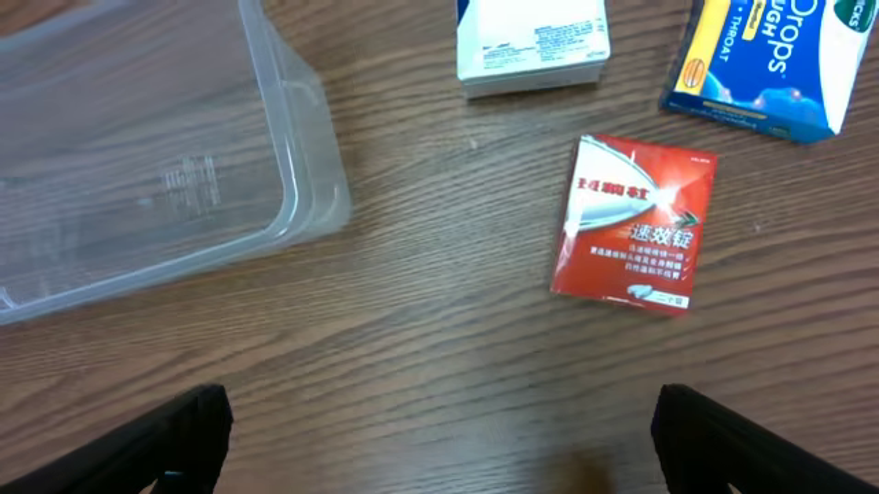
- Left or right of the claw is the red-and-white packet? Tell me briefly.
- It's right for the red-and-white packet.
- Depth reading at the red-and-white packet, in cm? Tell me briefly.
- It's roughly 23.5 cm from the lens.
